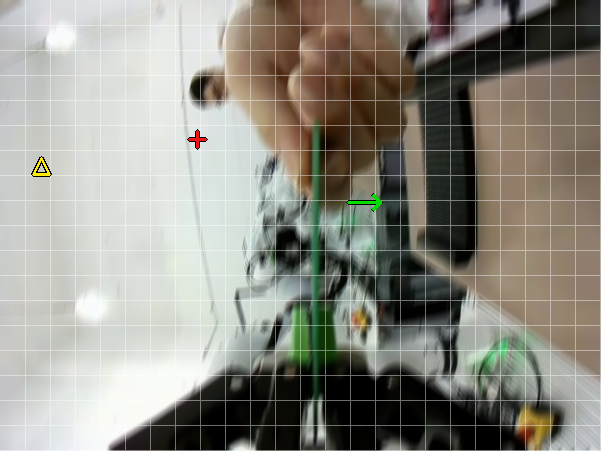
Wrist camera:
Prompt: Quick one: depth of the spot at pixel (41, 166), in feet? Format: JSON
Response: {"answer_ft": 14.3}

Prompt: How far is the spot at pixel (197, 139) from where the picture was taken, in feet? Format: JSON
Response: {"answer_ft": 15.6}

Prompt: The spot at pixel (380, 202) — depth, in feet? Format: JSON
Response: {"answer_ft": 5.9}

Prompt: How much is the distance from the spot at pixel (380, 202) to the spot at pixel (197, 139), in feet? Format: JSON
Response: {"answer_ft": 12.3}

